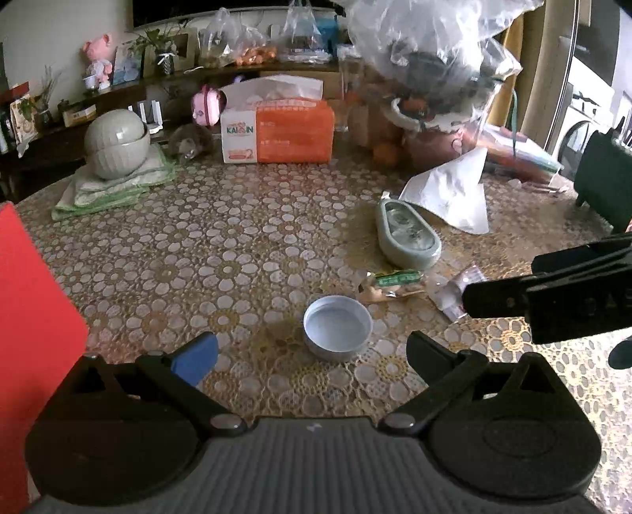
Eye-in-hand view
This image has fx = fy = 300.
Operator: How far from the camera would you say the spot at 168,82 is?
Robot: Around 46.9 inches.
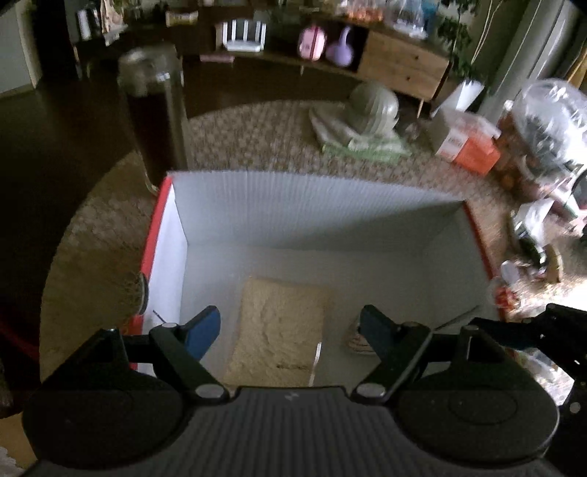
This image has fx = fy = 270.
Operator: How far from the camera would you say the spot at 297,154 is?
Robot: Around 15.0 inches.
